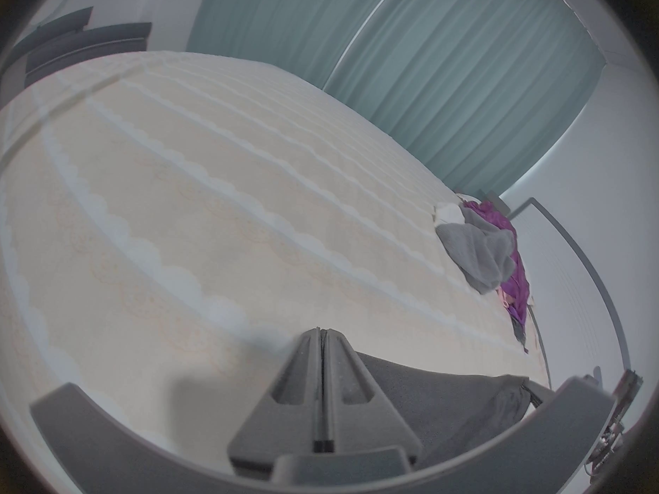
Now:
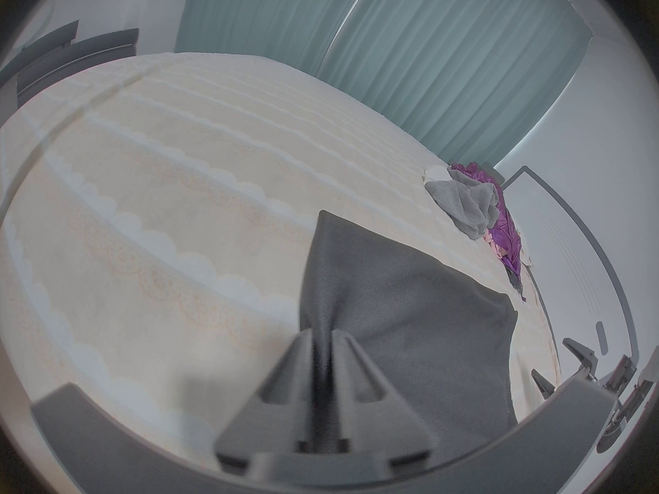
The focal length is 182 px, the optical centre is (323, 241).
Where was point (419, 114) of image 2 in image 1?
[427, 137]
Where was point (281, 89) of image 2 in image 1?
[278, 101]
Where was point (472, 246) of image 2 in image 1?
[482, 304]
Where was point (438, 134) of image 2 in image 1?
[444, 159]
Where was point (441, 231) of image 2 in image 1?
[453, 298]
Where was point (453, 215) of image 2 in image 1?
[465, 270]
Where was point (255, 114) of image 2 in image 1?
[230, 134]
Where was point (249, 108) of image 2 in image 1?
[224, 125]
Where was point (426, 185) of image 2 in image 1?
[438, 228]
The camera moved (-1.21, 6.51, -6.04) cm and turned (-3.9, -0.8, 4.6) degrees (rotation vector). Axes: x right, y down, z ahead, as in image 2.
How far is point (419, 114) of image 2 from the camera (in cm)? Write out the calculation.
Match in image 1: (427, 137)
Lens distortion: too large to triangulate
Estimated depth ≈ 113.7 cm
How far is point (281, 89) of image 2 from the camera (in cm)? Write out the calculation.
Match in image 1: (278, 101)
Lens distortion: too large to triangulate
Estimated depth ≈ 37.4 cm
